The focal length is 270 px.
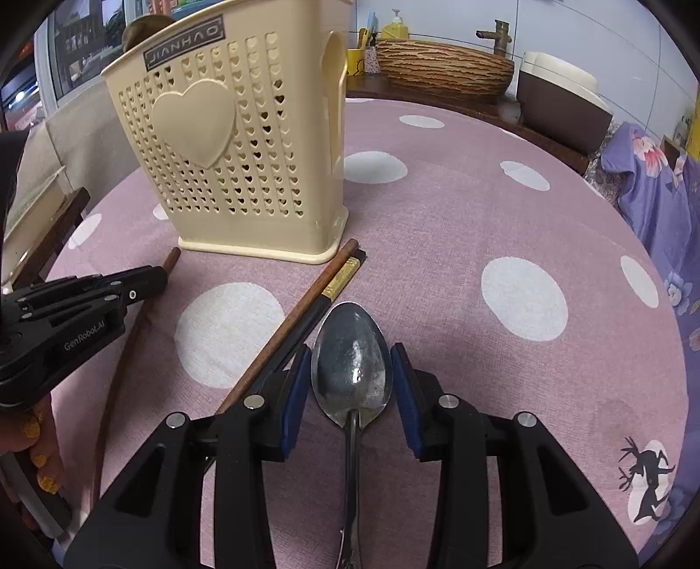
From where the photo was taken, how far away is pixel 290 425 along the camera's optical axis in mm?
72

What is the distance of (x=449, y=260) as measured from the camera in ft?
0.558

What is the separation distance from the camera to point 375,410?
0.107m

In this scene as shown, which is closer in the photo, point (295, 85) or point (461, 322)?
point (295, 85)

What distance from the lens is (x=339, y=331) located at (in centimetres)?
12.1

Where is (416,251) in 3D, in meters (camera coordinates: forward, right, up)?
(0.176, 0.044, 0.021)

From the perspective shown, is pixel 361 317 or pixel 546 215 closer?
pixel 361 317

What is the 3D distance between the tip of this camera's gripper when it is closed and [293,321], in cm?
3.7

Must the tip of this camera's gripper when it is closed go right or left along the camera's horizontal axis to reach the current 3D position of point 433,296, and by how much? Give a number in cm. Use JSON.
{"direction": "right", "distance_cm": 4.7}

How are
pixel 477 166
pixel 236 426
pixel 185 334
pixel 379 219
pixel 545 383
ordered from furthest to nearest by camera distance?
pixel 477 166, pixel 379 219, pixel 185 334, pixel 545 383, pixel 236 426

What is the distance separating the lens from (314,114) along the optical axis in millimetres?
98

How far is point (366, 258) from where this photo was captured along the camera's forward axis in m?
0.172

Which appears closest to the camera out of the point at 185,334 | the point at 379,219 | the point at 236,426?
the point at 236,426

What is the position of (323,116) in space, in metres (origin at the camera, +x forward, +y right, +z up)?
(0.104, -0.012, 0.074)

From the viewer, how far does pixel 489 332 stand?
0.444 feet

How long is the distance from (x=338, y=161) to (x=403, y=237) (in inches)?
2.73

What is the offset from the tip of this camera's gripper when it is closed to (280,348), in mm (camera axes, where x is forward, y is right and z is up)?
(1, -37, 4)

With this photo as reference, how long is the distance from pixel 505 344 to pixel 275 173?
0.503 feet

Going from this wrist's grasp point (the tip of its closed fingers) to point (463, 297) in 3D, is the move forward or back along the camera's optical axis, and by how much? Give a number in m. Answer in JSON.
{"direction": "forward", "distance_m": 0.022}

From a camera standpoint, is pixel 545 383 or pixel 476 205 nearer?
pixel 545 383

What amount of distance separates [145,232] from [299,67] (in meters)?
0.224

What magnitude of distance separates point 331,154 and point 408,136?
232 millimetres

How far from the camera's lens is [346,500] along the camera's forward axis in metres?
0.085

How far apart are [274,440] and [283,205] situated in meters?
0.116

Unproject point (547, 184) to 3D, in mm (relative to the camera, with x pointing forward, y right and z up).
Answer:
(251, 245, 123)

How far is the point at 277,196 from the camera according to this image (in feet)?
0.443

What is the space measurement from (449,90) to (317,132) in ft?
1.909
